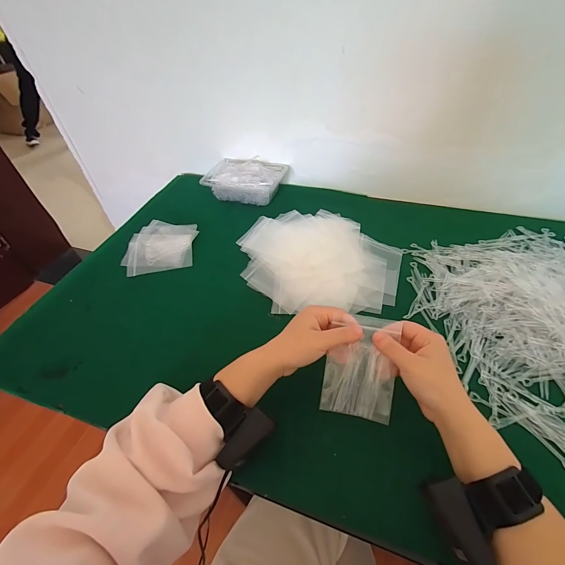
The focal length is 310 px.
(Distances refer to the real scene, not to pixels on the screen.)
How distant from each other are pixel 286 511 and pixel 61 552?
0.979 ft

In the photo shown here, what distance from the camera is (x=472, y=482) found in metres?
0.287

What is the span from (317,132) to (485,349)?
20.54 inches

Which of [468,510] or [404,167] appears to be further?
[404,167]

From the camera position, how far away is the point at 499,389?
1.281 feet

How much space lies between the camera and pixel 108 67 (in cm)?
73.1

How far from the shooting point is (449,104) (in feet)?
1.878

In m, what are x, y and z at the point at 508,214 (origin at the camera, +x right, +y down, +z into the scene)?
(0.453, -0.137, 0.627)

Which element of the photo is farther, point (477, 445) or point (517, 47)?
point (517, 47)

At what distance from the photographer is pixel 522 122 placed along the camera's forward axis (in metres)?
0.558

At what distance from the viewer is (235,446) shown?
0.331 meters

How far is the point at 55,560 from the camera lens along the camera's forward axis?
0.236 m

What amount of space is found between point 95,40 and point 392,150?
2.282 feet

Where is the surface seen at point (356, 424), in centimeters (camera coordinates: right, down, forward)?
(11.3, 21.6, 47.6)

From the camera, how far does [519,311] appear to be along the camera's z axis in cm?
44.6

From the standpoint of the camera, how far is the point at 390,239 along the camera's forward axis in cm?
59.5

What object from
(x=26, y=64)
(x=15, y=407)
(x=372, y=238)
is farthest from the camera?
(x=15, y=407)

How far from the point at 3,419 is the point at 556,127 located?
5.945ft

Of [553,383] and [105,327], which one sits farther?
[105,327]

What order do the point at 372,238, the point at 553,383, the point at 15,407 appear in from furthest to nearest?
the point at 15,407 > the point at 372,238 > the point at 553,383

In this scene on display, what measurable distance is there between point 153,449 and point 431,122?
68.7cm

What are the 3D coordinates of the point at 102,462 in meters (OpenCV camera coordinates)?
(-0.176, 0.175, 0.304)

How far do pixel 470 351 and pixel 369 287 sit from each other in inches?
6.66
